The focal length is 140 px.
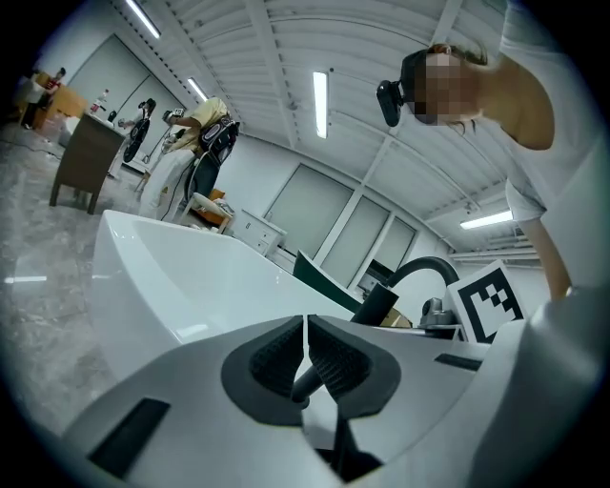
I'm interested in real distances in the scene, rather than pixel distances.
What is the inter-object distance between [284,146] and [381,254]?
3593mm

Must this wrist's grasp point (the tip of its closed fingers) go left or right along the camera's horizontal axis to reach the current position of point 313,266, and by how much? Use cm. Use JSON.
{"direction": "right", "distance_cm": 9.5}

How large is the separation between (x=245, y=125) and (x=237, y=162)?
1251mm

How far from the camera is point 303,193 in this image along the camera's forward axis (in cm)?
337.2

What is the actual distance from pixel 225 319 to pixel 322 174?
3.536 metres

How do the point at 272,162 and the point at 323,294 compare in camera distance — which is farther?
the point at 272,162

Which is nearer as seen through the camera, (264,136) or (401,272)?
(401,272)

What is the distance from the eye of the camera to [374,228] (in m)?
3.129

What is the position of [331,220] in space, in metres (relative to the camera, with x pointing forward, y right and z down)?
(3.264, 0.615, -0.571)

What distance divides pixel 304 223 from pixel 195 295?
9.558 feet

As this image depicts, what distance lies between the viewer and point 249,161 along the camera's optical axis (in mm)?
3480

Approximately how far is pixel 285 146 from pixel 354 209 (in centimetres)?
236.3

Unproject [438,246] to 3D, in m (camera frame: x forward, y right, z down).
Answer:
(2.811, 3.333, 0.027)

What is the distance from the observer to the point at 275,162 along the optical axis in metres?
3.429

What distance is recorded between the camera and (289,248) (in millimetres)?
3339

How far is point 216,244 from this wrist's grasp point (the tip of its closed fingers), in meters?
0.721

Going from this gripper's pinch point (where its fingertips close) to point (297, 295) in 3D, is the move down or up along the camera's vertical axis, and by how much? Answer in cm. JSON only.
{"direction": "down", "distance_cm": 22.9}

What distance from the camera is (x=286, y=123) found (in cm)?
238.6

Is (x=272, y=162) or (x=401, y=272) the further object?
(x=272, y=162)

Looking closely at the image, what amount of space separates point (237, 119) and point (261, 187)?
225.9 cm

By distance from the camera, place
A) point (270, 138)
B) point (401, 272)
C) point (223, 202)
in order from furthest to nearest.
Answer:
point (270, 138) > point (223, 202) > point (401, 272)

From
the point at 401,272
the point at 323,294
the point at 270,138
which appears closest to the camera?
the point at 401,272

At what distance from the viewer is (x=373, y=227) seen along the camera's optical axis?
3133 mm

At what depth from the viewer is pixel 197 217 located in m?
2.857

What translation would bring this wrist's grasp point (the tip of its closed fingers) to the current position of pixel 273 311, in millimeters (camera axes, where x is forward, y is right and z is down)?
(654, -186, 321)

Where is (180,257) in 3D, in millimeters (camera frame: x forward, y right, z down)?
(455, -478, 48)

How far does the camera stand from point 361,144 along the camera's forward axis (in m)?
2.224
